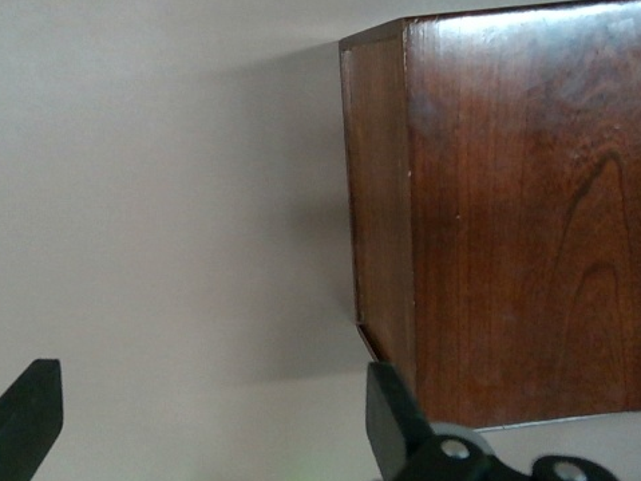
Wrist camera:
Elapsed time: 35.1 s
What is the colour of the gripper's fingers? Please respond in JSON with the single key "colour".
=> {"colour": "black"}
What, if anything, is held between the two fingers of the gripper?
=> Nothing is held.
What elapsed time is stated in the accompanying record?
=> The stated elapsed time is 35.1 seconds.
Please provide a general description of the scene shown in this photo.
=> A glossy, reddish-brown wooden object with flat sides and straight edges occupies the right side of the view, set against a plain, pale surface. Two dark gripper fingers extend into the frame from the bottom edge and the lower left corner. A soft shadow falls on the pale surface to the left of the wooden object.
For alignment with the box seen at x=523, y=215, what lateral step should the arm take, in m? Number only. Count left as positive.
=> -0.226
